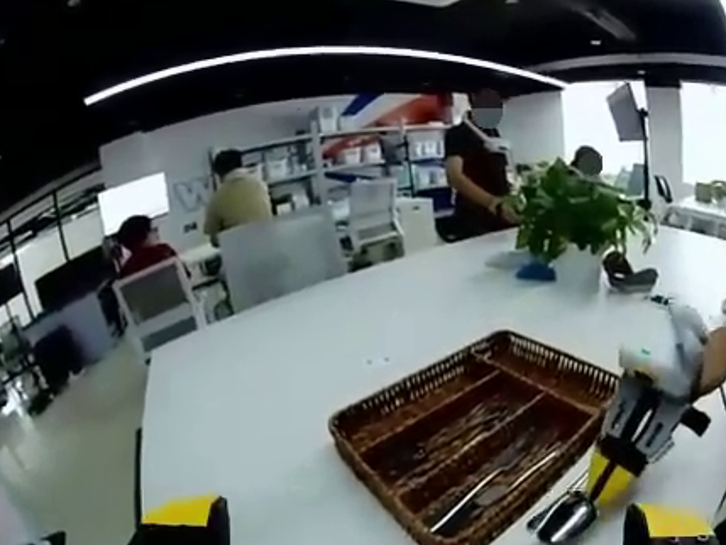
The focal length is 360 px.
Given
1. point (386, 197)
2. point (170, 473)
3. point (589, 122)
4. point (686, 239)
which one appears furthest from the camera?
point (589, 122)

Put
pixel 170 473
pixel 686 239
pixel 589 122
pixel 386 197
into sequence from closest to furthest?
pixel 170 473 < pixel 686 239 < pixel 386 197 < pixel 589 122

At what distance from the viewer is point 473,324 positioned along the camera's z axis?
731 millimetres

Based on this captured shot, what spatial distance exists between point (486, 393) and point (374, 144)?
16.796ft

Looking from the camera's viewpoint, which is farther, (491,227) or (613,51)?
(613,51)

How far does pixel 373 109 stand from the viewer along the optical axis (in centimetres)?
525.3

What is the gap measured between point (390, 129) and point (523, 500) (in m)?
5.44

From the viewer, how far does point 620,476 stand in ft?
0.73

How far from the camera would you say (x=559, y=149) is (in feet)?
16.79

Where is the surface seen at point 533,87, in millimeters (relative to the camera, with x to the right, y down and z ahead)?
(2805, -3468, 5246)

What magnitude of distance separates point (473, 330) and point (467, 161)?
117.5 cm

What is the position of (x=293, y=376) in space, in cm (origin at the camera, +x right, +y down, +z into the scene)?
(-13.8, 19.4, 65.7)

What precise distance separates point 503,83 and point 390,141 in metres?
2.96

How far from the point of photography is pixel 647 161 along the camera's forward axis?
1.63 metres

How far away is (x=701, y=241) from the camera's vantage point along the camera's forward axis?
1.13 m

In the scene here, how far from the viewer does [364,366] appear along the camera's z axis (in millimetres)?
648

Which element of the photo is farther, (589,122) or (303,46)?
(589,122)

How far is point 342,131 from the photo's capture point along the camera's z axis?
4990mm

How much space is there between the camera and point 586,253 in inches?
30.99

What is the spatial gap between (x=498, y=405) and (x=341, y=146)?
5.05m

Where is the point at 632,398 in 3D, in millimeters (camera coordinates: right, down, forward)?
(249, 111, 247)

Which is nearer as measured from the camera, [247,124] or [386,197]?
[386,197]

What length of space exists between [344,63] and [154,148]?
2.94 meters
